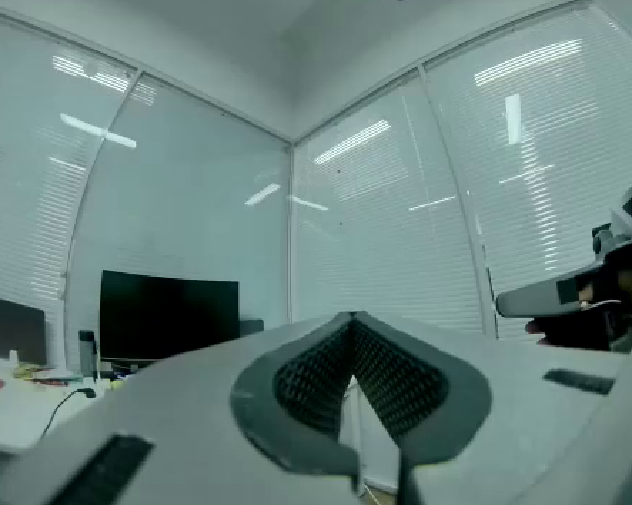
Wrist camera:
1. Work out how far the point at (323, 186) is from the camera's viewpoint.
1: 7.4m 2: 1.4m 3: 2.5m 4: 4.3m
2
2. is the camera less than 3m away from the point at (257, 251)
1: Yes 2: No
1
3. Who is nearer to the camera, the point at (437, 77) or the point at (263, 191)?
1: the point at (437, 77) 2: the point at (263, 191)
1
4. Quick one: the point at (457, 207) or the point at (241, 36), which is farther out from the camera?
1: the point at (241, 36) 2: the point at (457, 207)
1
